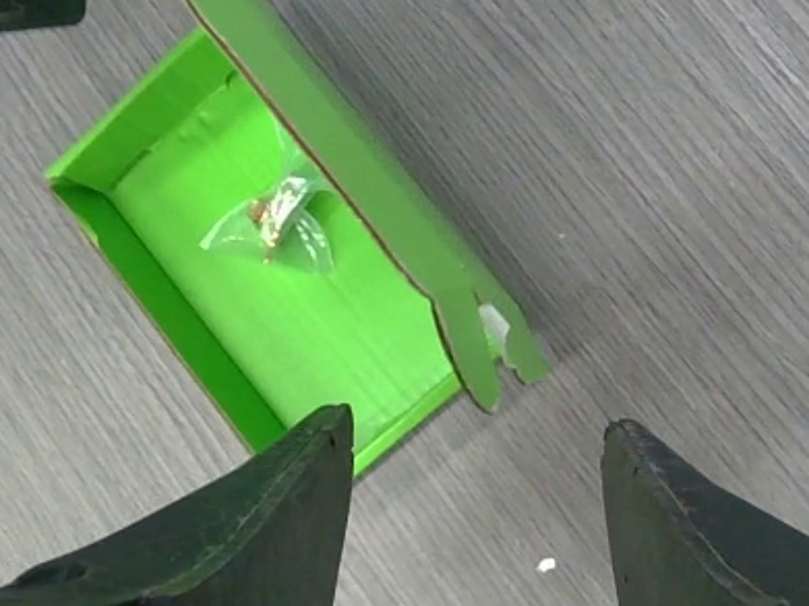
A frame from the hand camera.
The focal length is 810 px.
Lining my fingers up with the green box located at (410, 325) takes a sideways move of 21 millimetres to the left.
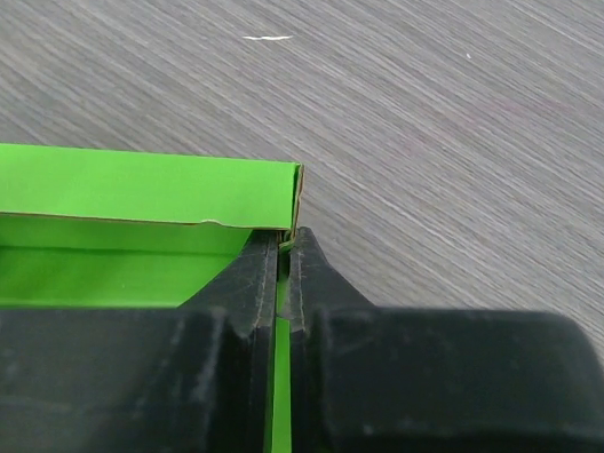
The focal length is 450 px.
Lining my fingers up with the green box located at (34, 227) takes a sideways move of 89 millimetres to the left.
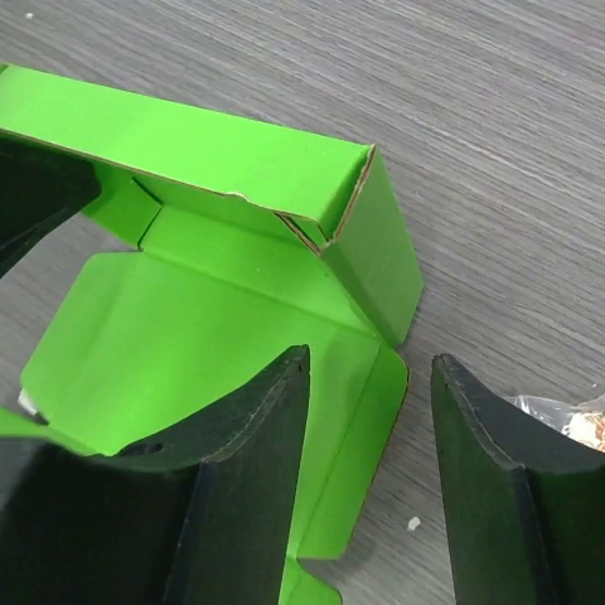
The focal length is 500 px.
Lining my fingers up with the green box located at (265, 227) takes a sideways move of 40 millimetres to the left.
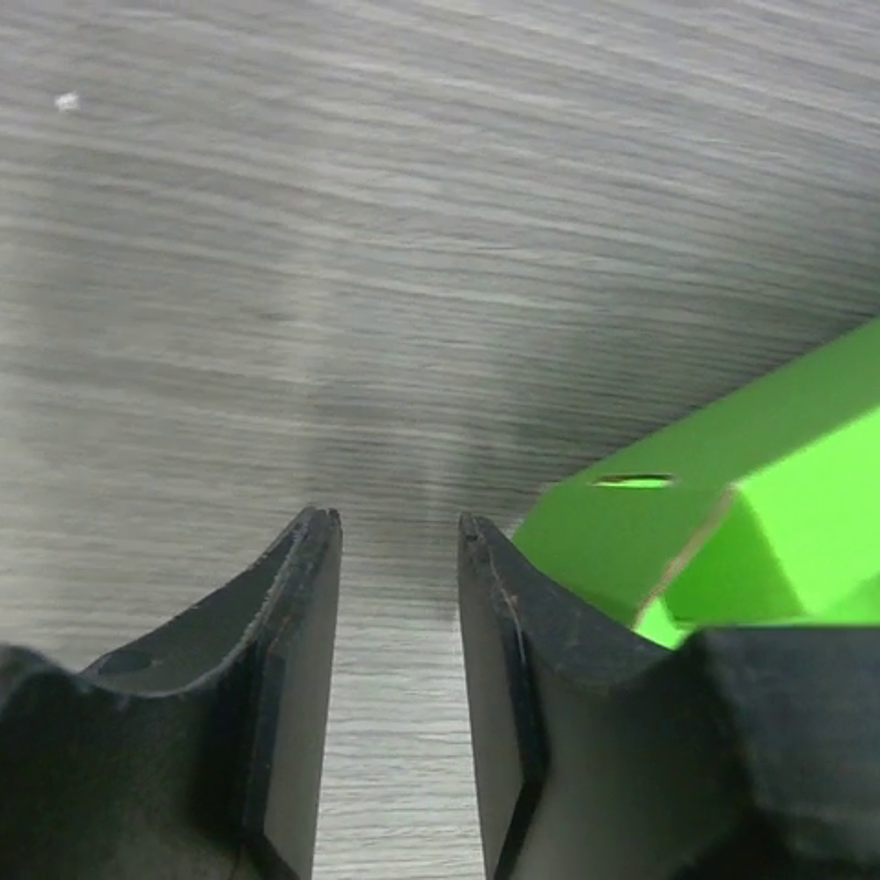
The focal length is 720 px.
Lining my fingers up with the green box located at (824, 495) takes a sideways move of 69 millimetres to the right.
